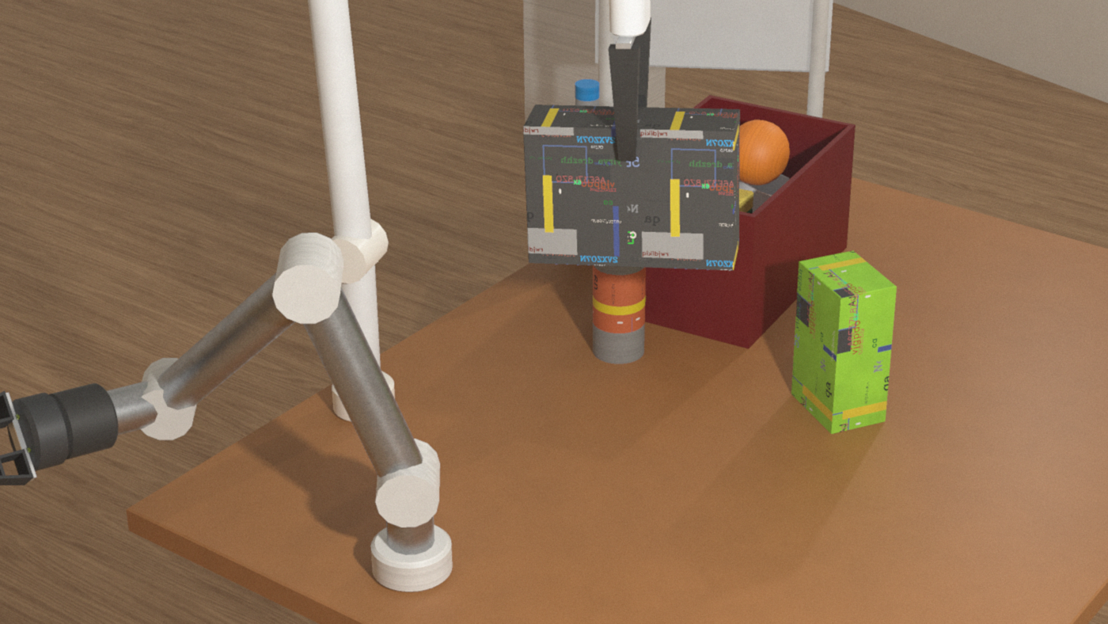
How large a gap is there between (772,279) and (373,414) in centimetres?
67.5

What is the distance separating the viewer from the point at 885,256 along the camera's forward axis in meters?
2.56

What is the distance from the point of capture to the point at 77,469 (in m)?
3.51

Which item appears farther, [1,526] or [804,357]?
[1,526]

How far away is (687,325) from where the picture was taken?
7.812ft

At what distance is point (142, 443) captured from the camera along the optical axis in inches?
141.13

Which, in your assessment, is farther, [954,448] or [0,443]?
[0,443]

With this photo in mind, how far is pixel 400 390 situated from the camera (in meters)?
2.27

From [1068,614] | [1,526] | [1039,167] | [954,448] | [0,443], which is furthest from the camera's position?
[1039,167]

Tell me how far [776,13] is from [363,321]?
5.343ft

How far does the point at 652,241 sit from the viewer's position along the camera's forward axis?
1.98m

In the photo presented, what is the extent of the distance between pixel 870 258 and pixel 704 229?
0.64 meters

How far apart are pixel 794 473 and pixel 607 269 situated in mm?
327

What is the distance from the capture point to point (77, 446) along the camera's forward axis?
195.8 centimetres

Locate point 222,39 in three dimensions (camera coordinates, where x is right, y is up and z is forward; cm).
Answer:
(-87.6, 71.9, 533.9)

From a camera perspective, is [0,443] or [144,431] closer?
[144,431]

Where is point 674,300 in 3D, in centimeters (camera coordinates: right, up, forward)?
(14.2, 1.4, 237.5)

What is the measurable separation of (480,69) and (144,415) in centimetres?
322.9

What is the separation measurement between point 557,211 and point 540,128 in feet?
0.28

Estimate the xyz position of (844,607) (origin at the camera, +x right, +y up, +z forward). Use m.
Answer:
(0.275, -0.280, 1.914)

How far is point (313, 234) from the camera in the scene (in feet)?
5.99

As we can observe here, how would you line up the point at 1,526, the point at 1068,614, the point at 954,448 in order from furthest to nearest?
the point at 1,526
the point at 954,448
the point at 1068,614

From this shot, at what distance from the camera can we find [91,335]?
3933mm
